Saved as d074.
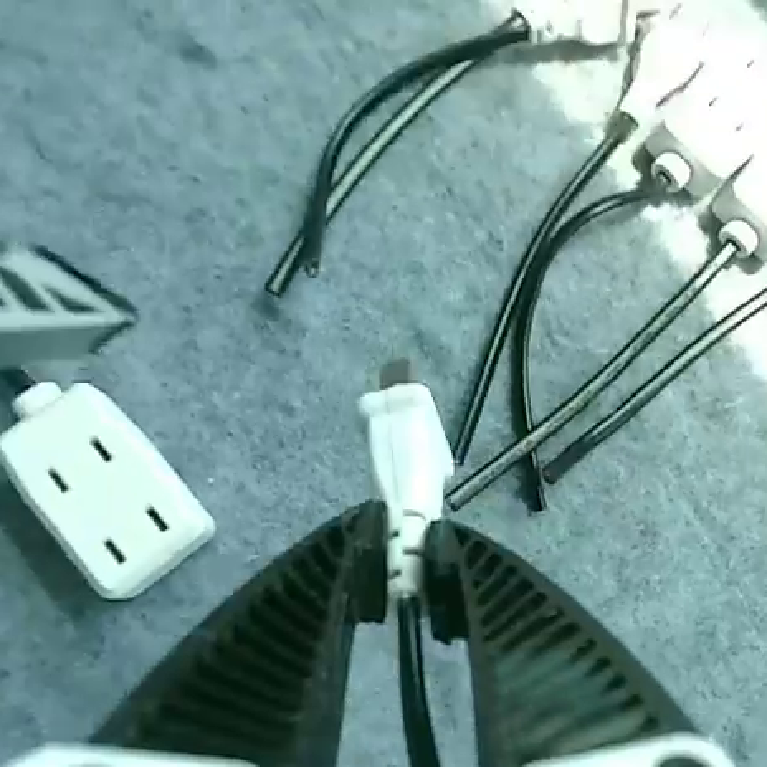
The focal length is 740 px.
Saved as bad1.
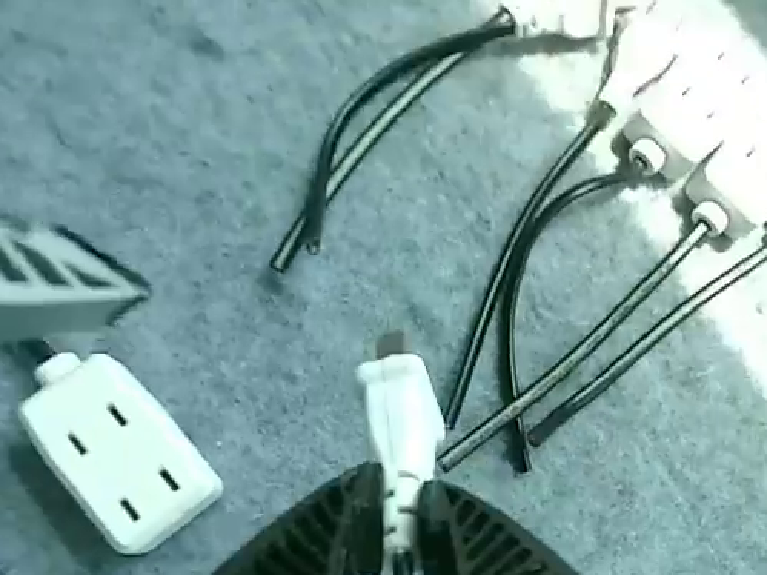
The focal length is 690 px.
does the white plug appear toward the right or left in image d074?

left

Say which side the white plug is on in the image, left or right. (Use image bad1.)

left

